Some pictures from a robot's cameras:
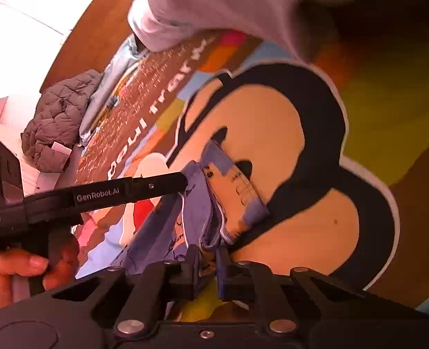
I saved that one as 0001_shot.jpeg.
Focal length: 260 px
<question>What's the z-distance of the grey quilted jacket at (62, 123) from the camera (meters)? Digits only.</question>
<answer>1.34</answer>
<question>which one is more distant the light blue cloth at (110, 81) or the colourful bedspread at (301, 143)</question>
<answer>light blue cloth</answer>
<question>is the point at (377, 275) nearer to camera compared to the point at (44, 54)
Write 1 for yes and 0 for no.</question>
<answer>1</answer>
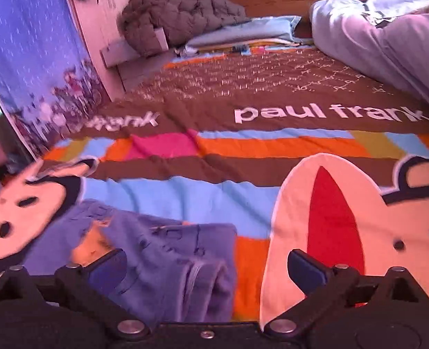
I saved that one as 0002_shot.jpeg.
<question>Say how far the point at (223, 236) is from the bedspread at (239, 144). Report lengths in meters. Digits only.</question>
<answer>0.20</answer>
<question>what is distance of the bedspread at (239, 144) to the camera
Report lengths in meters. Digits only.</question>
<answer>0.40</answer>
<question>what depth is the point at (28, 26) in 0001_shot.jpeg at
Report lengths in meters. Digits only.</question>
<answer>1.33</answer>
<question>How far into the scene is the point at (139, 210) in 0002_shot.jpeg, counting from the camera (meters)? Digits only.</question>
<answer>0.30</answer>
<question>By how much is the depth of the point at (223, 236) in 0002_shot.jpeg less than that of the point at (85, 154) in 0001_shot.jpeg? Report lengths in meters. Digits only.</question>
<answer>1.02</answer>
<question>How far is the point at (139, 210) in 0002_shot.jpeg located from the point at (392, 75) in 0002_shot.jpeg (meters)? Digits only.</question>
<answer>0.63</answer>
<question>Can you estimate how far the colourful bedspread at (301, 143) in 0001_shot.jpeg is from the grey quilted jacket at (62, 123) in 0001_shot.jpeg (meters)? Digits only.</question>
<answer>1.54</answer>
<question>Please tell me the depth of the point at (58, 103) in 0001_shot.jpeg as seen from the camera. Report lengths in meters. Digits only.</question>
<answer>1.44</answer>
